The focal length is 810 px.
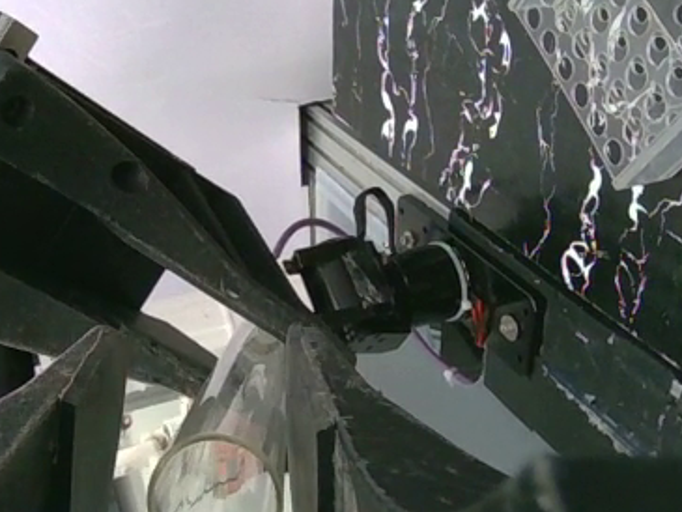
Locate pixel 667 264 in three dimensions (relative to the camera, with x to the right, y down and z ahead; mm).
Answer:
(178, 4, 471)

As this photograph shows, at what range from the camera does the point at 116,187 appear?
203mm

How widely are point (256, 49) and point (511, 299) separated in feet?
1.308

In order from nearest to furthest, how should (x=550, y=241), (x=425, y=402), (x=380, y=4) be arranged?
(x=550, y=241) → (x=380, y=4) → (x=425, y=402)

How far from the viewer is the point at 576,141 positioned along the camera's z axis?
516 millimetres

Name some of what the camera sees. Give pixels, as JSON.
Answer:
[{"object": "clear grid rack", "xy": [617, 49]}]

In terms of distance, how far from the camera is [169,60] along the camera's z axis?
31.70 inches

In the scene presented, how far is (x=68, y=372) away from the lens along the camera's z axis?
0.110 meters

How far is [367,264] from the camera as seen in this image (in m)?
0.613

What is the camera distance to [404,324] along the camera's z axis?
24.55 inches

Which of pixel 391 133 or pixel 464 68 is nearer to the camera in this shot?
pixel 464 68

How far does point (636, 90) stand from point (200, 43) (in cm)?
48.0

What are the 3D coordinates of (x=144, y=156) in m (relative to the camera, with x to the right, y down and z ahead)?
(-0.057, -0.029, 0.230)

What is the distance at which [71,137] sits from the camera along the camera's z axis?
0.195 m

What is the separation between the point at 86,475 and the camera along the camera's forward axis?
4.41 inches

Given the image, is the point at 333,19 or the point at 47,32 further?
the point at 333,19

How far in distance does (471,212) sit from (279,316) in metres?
0.444

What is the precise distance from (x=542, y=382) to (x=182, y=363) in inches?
17.04
